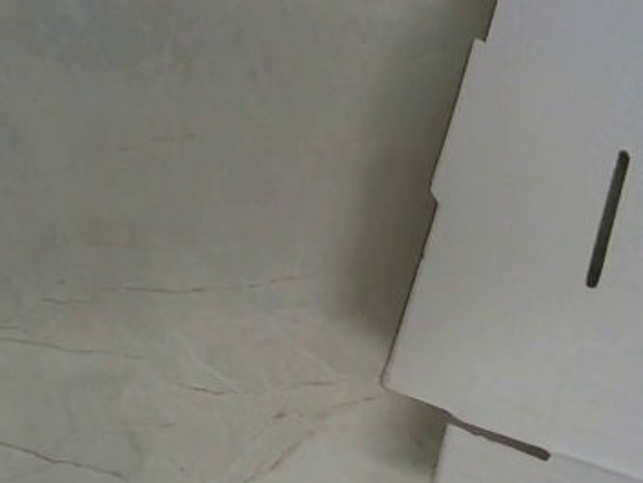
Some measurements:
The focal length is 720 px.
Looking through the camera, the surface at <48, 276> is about 6.0 inches away.
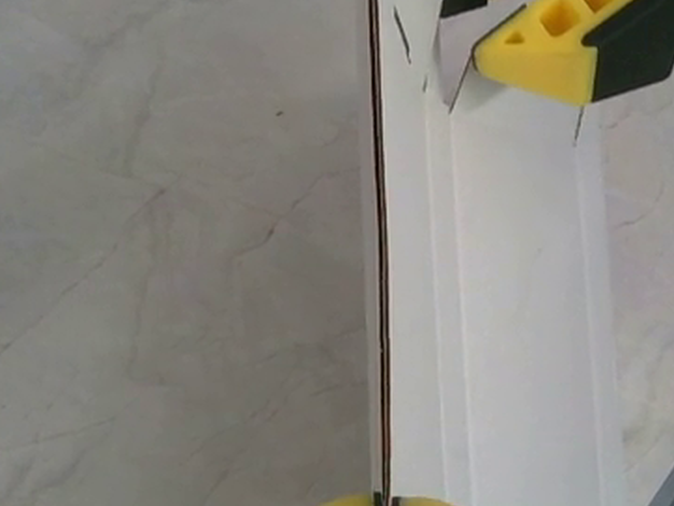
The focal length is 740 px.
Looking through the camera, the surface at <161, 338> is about 12.5 inches away.
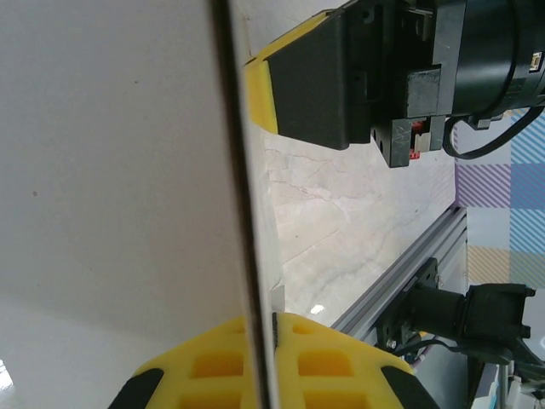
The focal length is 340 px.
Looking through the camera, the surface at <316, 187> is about 11.9 inches away.
